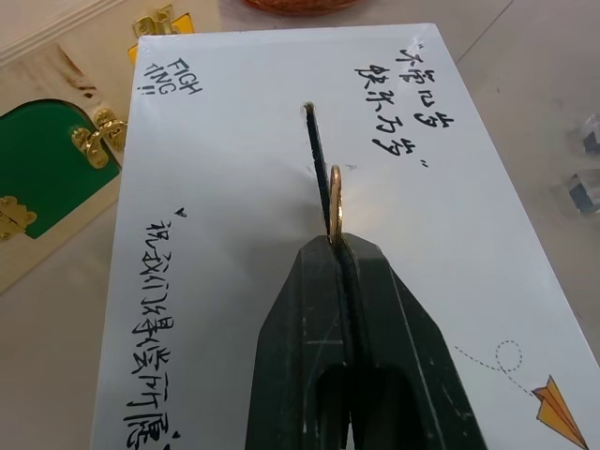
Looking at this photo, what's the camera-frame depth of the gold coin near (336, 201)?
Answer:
10.9 centimetres.
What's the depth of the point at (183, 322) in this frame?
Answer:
Looks like 9.3 centimetres.
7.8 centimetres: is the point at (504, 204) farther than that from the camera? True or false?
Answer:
True
